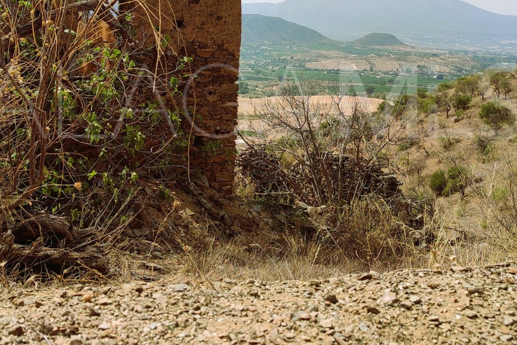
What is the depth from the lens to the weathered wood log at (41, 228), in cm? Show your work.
Edges: (11, 230), (69, 225)
Physical size across the line of sight ≈ 38.2 cm
Apparent size = √((69 - 11)² + (230 - 225)²) = 58 px
Focal length ≈ 550 px
Depth = focal length × physical size / apparent size = 550 × 38.2 / 58 = 362.2 cm
